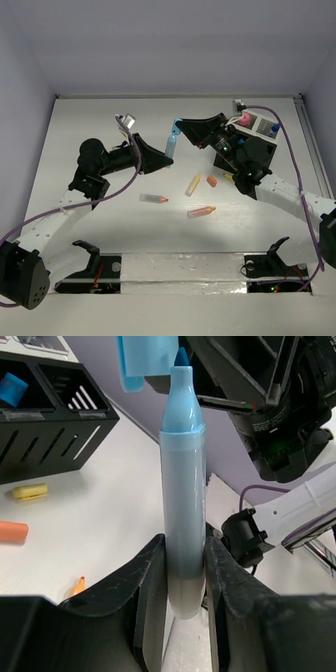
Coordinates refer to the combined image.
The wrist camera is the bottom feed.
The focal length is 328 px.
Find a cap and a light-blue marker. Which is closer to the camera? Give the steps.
Cap: pixel (11, 389), depth ≈ 38.6 cm
Light-blue marker: pixel (183, 510), depth ≈ 12.1 cm
Comparison: 12.1 < 38.6
Answer: light-blue marker
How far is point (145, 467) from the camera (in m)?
0.682
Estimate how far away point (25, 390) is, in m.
0.398
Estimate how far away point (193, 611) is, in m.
0.141
